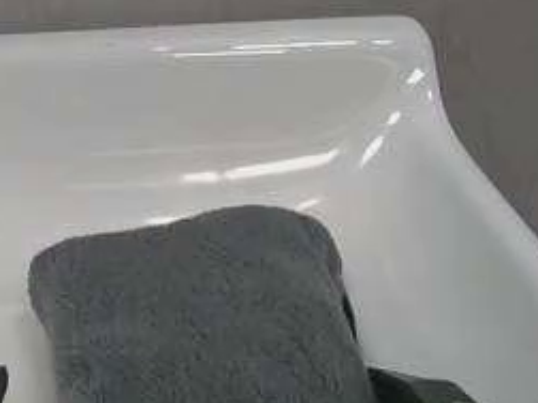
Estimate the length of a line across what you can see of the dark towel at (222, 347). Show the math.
Physical span: about 7.6 cm
Edge pixels: (59, 378), (350, 323)
Apparent span = sqrt((350 - 59)^2 + (378 - 323)^2) = 296 px
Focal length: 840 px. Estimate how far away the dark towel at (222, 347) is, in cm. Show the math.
Depth = focal length * physical span / apparent span = 840 * 7.6 / 296 = 21.6 cm
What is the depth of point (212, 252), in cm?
24.3
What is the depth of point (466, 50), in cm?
35.5
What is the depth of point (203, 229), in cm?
25.6
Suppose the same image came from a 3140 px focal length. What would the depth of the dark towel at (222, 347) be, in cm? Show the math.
Depth = focal length * physical span / apparent span = 3140 * 7.6 / 296 = 80.6 cm
